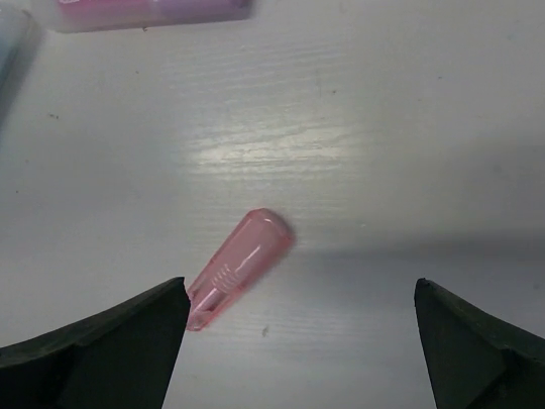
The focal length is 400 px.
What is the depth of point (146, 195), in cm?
22.8
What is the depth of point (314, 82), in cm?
20.0
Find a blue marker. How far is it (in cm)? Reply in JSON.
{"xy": [7, 24], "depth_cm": 21.5}
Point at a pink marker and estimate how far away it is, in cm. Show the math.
Location: (262, 237)
Endpoints: (214, 254), (247, 287)
Size in pixels = √((247 - 214)² + (287 - 254)²) = 47 px
Real size ≈ 2.5 cm
Distance = focal length × real size / size in pixels = 400 × 2.5 / 47 = 21.3 cm
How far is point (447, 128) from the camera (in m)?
0.19
